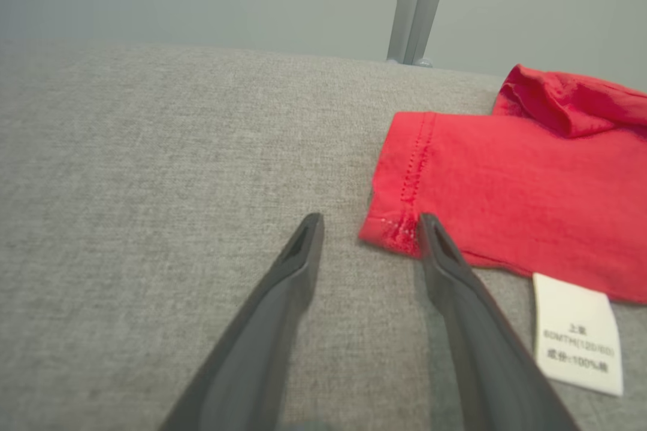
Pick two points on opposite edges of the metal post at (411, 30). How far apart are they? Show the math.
Real size ≈ 6.9 cm
Endpoints: (392, 27), (430, 33)
Size in the image = √((430 - 392)² + (33 - 27)²) = 38 px
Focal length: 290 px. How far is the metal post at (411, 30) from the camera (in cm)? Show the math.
Distance = focal length · real size / size in the image = 290 · 6.9 / 38 = 52.7 cm
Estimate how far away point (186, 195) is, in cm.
10.8
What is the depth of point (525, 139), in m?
0.131
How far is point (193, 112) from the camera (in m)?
0.142
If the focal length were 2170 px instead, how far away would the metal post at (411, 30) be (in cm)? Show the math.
Distance = focal length · real size / size in the image = 2170 · 6.9 / 38 = 394.0 cm
